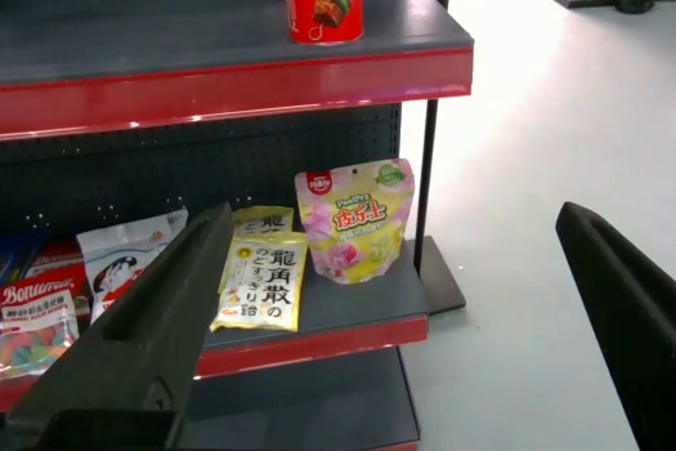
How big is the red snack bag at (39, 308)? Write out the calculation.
Real size ≈ 16.1 cm
Edge pixels: (30, 374), (45, 272)
Apparent size = √((45 − 30)² + (374 − 272)²) = 103 px
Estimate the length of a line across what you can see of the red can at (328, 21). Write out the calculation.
Real size ≈ 6.2 cm
Edge pixels: (290, 21), (363, 21)
Apparent size = 363 − 290 = 73 px
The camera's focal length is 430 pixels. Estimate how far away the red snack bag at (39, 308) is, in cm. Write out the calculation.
Distance = focal length × real size / apparent size = 430 × 16.1 / 103 = 67.2 cm
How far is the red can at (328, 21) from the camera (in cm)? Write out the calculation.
Distance = focal length × real size / apparent size = 430 × 6.2 / 73 = 36.5 cm
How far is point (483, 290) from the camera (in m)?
1.391
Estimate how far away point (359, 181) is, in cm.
61.7
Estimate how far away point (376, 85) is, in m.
0.363
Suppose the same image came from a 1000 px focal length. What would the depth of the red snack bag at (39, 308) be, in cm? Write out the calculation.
Distance = focal length × real size / apparent size = 1000 × 16.1 / 103 = 156.3 cm
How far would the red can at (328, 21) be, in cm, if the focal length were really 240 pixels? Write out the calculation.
Distance = focal length × real size / apparent size = 240 × 6.2 / 73 = 20.4 cm
